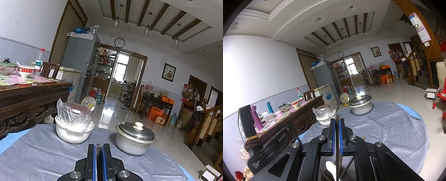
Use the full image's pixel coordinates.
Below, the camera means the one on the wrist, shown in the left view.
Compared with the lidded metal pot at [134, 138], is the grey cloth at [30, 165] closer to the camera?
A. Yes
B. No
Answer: A.
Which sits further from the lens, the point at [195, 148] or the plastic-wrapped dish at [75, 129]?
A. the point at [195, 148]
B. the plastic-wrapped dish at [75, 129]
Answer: A.
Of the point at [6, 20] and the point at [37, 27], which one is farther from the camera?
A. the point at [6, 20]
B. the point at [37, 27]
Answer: B.
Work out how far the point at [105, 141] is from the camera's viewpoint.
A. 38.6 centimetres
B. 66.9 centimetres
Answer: B.
